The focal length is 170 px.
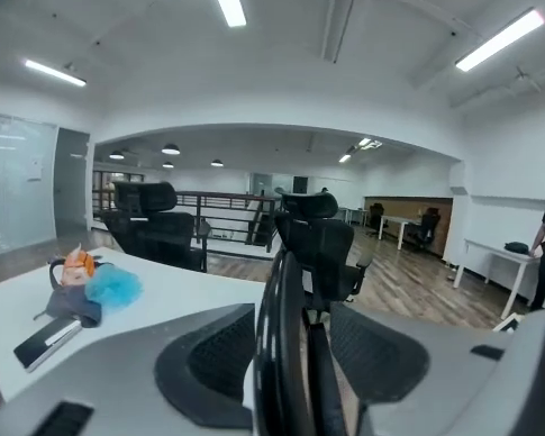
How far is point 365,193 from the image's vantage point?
5061mm

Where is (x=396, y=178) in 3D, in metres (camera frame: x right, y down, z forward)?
(3.878, -1.288, 4.488)

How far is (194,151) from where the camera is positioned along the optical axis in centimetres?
492.9

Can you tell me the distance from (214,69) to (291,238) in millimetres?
3339

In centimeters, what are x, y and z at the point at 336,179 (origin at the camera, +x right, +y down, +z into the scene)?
(203.7, -125.7, 512.4)

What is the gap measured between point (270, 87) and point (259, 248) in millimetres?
2803

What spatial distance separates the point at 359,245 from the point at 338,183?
2247mm

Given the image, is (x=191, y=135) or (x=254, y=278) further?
(x=191, y=135)

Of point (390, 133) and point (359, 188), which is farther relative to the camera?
point (359, 188)

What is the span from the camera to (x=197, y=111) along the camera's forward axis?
2646mm

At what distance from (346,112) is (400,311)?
2.860 m

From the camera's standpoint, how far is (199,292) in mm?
472

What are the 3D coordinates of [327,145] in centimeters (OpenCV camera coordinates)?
(169.2, -229.2, 490.5)

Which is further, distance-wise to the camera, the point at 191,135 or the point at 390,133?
the point at 191,135

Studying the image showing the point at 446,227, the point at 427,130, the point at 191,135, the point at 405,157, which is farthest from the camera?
the point at 191,135

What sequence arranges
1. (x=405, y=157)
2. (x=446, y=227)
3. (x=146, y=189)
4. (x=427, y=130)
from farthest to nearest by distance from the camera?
(x=405, y=157), (x=446, y=227), (x=427, y=130), (x=146, y=189)

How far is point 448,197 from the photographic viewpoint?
2514mm

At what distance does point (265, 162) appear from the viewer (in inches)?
200.20

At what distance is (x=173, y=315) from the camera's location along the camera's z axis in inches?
14.13

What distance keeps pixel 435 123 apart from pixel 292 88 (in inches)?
105.27

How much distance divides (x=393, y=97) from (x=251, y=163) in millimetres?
4030

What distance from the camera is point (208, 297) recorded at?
45.5 cm

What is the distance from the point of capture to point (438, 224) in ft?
9.196
